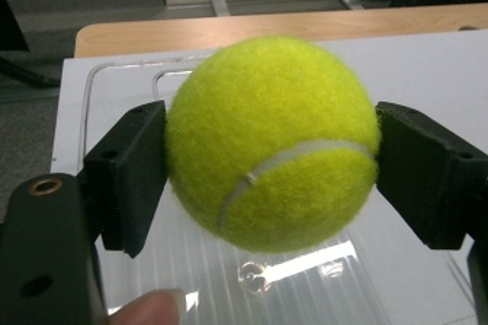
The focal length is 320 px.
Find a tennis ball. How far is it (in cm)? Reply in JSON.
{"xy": [272, 134], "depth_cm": 6.6}
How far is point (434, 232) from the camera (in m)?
0.08
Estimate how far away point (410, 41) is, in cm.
39.9
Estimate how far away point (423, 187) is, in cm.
8.2
